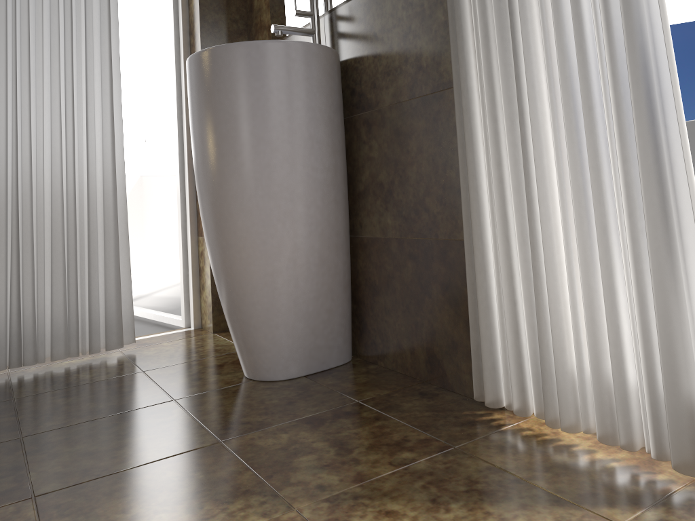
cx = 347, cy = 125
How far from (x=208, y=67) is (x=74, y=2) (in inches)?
33.2

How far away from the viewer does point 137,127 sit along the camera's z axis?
2791 mm

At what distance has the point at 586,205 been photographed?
3.39 ft

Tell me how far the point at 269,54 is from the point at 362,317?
806 millimetres

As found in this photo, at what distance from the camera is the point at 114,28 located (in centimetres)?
216

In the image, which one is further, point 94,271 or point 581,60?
point 94,271

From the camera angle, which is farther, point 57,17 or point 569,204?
point 57,17

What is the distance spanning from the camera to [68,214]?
1.96m

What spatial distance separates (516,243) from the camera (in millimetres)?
1161

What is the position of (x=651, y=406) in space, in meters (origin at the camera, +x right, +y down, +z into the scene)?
(0.48, 0.44, 0.93)

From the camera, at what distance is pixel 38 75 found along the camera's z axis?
77.9 inches

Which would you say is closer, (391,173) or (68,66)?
(391,173)

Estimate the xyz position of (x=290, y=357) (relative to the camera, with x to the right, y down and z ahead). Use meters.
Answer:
(-0.15, 0.62, 1.56)

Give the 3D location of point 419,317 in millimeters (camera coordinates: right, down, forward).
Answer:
(184, 487, 1490)

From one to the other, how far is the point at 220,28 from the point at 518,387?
5.80 ft

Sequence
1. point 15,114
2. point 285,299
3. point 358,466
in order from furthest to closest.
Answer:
1. point 15,114
2. point 285,299
3. point 358,466

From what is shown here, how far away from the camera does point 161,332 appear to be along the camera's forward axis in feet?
7.53

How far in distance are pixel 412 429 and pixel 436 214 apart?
479mm

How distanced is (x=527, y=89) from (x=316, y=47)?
0.66 metres

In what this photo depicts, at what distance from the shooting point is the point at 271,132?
153 centimetres

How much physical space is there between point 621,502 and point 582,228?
0.41m

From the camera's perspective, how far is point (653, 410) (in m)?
0.93

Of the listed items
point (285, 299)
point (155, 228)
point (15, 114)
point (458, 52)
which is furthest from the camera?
point (155, 228)
